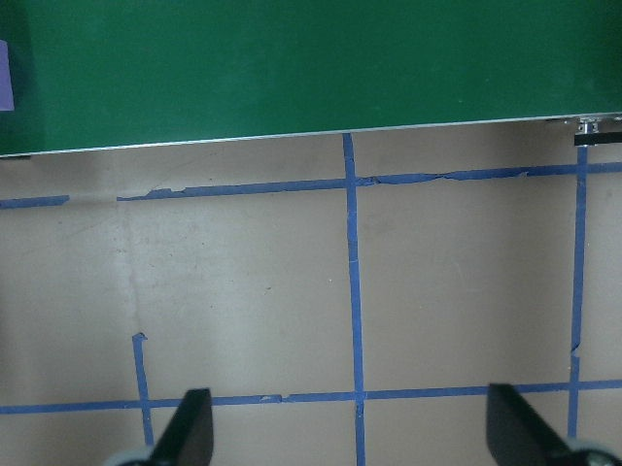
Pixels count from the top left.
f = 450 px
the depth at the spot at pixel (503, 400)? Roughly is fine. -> Around 133 millimeters.
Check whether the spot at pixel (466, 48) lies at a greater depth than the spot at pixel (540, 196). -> No.
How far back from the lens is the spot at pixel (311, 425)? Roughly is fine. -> Around 518 millimeters.
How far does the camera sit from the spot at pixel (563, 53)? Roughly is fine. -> Around 378 millimeters.
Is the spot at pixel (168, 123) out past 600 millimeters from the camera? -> No.
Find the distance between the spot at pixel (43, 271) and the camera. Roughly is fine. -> Around 497 millimeters.
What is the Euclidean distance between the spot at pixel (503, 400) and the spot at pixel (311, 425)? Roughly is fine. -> Around 426 millimeters.
